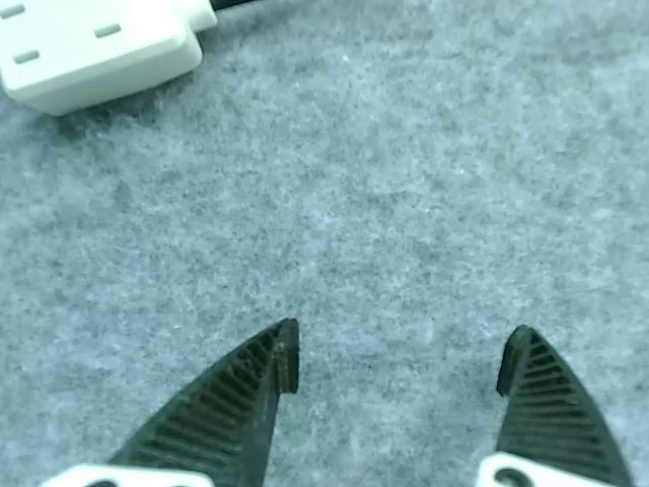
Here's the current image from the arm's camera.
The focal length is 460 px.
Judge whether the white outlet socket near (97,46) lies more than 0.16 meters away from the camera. no
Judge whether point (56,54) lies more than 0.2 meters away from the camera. no
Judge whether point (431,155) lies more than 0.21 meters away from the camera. no
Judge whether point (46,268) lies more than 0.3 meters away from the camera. no
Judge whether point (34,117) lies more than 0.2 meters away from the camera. no
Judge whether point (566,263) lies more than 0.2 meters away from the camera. no
